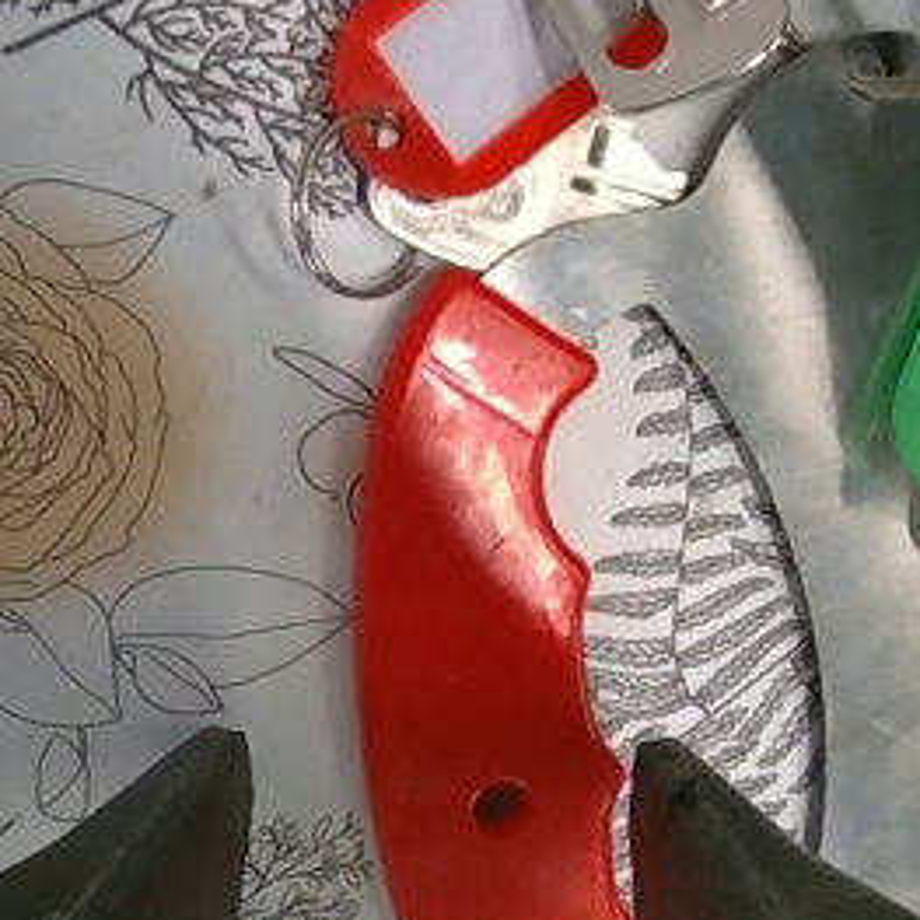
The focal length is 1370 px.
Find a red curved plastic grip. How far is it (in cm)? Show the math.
Pixel: (491, 771)
Edges: (364, 755), (597, 733)
Span in pixels = √((597 - 364)² + (755 - 733)²) = 234 px
True span ≈ 2.7 cm
Distance = focal length × true span / span in pixels = 1370 × 2.7 / 234 = 15.8 cm
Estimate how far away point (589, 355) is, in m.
0.147
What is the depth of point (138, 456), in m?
0.140
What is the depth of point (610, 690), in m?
0.161
